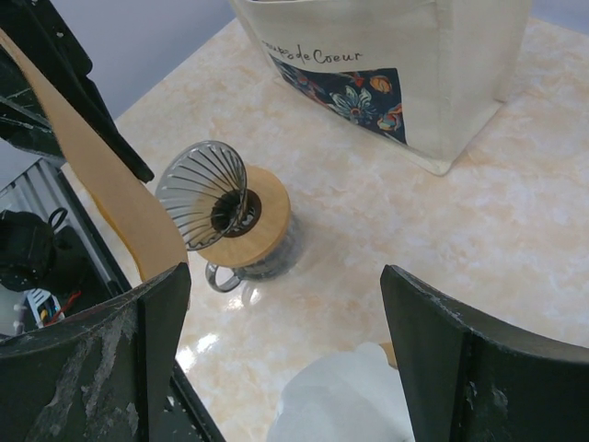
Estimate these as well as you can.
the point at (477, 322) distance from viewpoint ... 8.8 centimetres
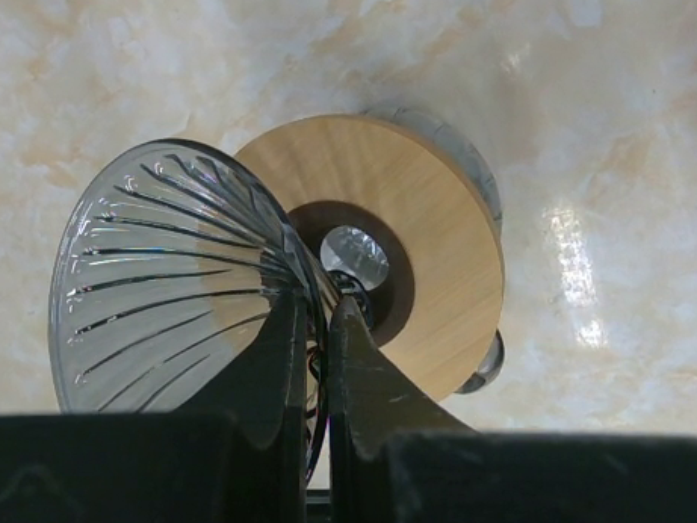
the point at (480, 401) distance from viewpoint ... 34.2 centimetres
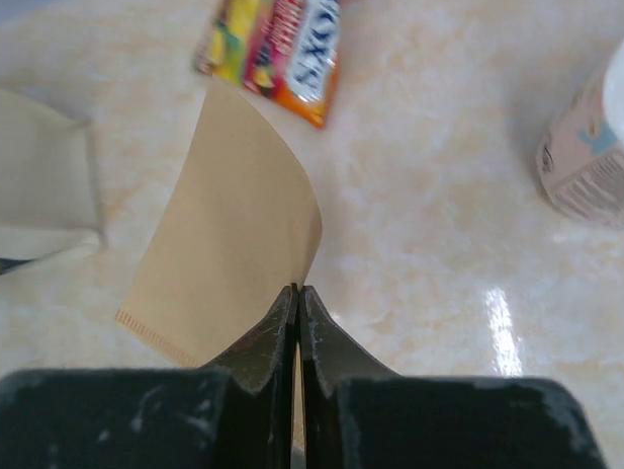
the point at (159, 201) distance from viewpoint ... 38.7 centimetres
